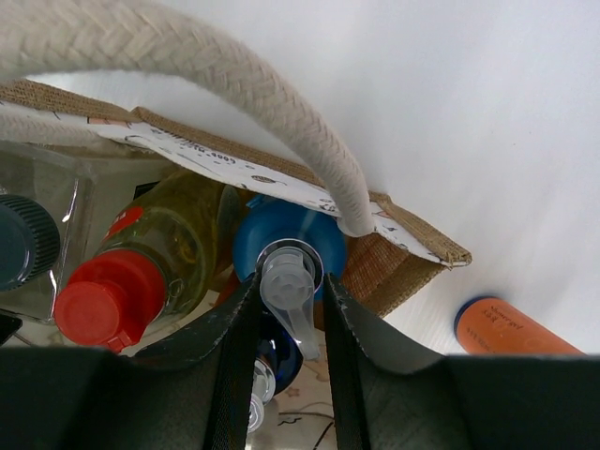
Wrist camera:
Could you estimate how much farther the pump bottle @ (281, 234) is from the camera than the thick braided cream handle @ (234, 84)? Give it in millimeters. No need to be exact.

110 mm

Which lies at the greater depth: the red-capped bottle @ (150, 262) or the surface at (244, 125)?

The surface at (244, 125)

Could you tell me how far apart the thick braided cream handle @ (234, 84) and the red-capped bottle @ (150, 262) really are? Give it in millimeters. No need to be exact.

93 mm

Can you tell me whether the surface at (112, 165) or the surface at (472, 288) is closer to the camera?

The surface at (112, 165)

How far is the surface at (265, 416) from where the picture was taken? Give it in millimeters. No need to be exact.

190 mm

